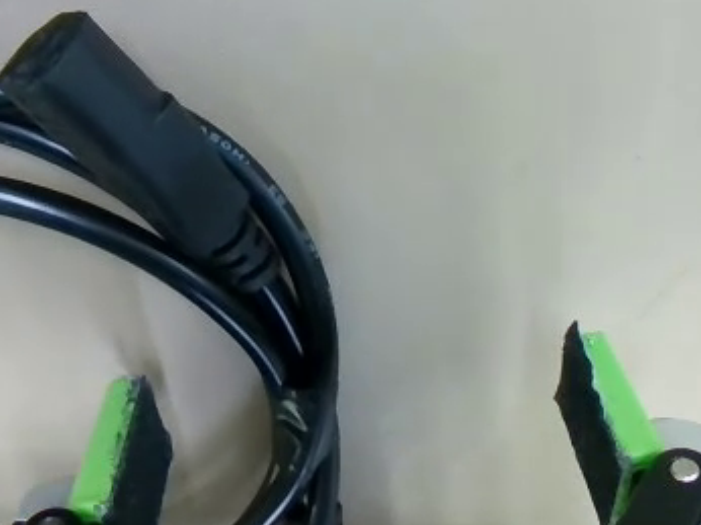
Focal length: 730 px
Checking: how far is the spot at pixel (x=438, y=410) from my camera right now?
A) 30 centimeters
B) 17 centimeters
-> B
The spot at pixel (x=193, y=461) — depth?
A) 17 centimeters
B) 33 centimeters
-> A
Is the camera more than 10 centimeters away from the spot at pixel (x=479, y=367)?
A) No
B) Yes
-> B
